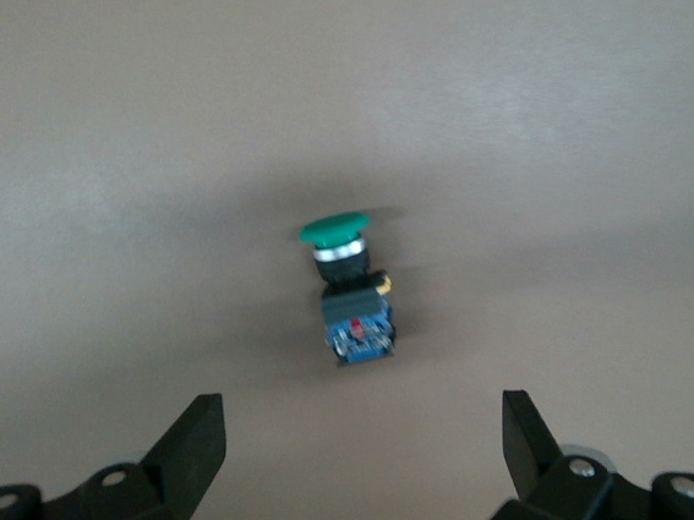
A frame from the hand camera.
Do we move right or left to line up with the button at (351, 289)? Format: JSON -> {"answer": "left"}
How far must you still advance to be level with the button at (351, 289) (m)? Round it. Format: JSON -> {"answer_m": 0.10}
